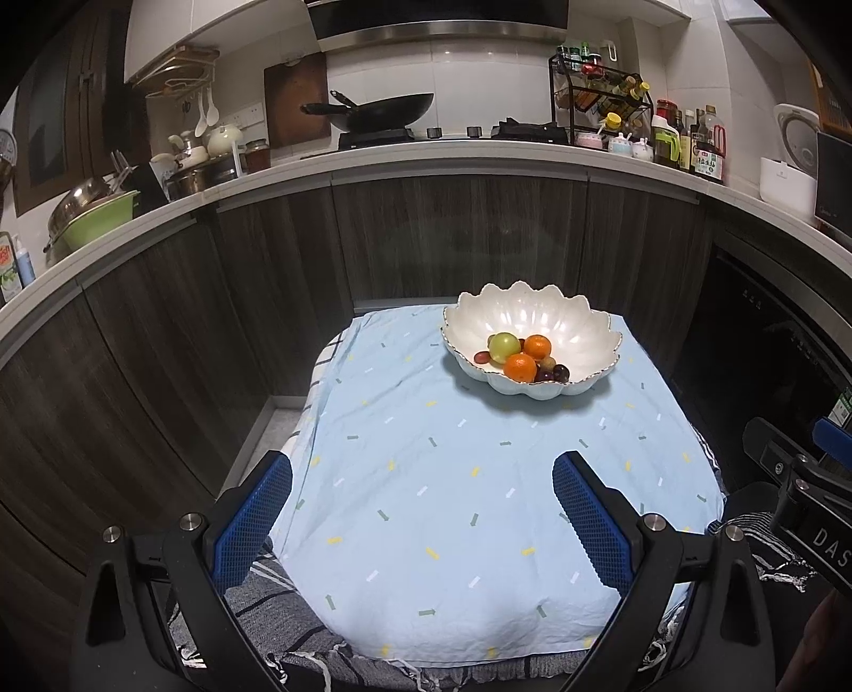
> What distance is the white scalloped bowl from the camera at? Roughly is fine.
520 mm
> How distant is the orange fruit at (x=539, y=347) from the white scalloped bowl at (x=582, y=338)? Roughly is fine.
104 mm
